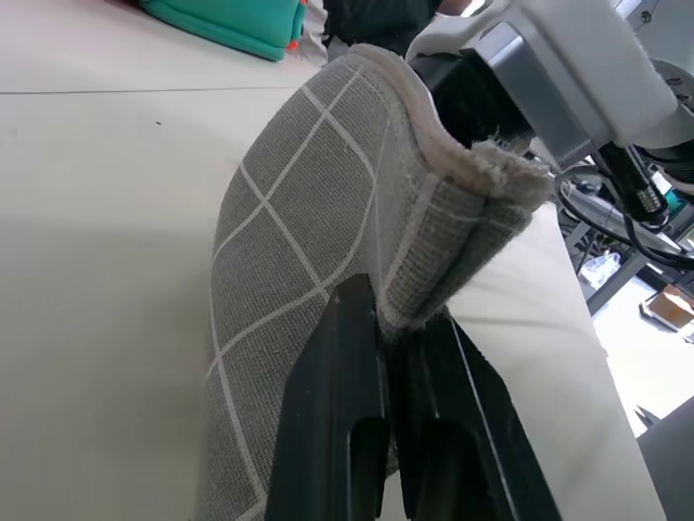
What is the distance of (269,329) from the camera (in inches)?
4.25

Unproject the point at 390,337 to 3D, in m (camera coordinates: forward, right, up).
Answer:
(0.068, 0.007, -0.012)

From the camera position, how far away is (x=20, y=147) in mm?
179

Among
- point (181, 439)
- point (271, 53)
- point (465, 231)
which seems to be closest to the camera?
point (465, 231)

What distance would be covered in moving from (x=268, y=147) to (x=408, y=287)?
10.1 centimetres

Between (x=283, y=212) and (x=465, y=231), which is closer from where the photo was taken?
(x=465, y=231)

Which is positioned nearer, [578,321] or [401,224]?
[401,224]

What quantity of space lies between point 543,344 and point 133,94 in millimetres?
298

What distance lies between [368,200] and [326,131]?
0.03 meters

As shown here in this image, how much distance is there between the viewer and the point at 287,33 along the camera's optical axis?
567mm

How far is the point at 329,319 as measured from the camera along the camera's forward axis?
7.1 cm

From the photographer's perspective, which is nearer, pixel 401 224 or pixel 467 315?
pixel 401 224

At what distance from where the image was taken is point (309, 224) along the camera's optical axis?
0.12m

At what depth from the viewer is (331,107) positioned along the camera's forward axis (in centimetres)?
12.4

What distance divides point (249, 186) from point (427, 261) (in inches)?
4.04

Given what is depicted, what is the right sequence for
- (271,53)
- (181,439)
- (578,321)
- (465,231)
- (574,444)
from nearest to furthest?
1. (465,231)
2. (181,439)
3. (574,444)
4. (578,321)
5. (271,53)

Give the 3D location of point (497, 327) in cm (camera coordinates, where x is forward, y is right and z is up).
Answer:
(24.5, 8.7, -3.7)

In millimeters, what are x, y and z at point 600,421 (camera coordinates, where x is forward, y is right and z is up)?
(222, 134, -84)

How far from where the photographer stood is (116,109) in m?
0.24

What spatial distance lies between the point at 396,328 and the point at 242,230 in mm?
87

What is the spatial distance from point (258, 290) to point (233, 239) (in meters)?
0.03

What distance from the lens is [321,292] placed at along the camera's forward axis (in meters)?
0.10

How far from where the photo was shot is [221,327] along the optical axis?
0.400ft
